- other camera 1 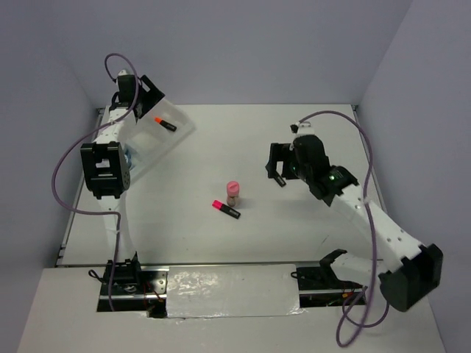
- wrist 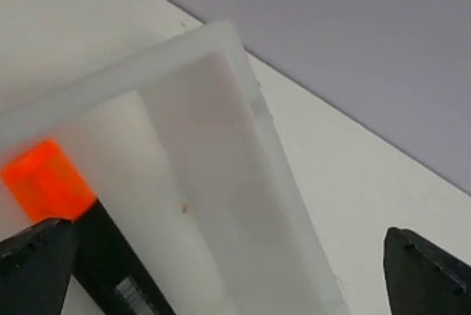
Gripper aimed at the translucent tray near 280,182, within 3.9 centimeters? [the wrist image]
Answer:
nope
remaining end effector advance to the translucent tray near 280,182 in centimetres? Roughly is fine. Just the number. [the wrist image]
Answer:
6
